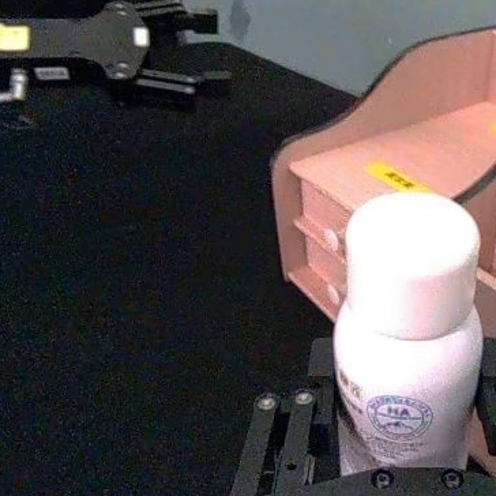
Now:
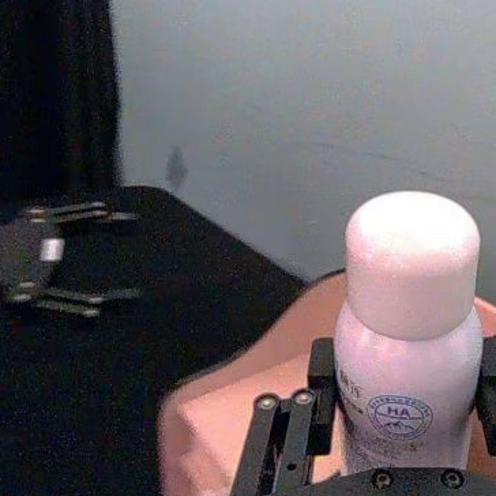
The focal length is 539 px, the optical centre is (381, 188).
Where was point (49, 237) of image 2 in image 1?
[136, 26]
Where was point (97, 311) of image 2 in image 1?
[194, 90]
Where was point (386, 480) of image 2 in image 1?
on the gripper
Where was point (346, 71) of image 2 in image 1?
out of view
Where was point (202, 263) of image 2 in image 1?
[278, 97]
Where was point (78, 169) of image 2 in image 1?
hidden
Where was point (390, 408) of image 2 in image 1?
moved
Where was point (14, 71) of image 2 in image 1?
out of view
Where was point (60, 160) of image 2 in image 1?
hidden
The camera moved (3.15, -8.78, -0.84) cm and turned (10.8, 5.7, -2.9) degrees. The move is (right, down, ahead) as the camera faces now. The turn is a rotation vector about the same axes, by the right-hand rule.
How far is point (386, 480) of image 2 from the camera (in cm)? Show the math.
Same point in image 1: it moves with the camera, so can't triangulate
Depth ≈ 10.2 cm
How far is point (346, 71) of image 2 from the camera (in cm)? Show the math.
Same point in image 1: out of view, so can't triangulate
Depth ≈ 53.5 cm
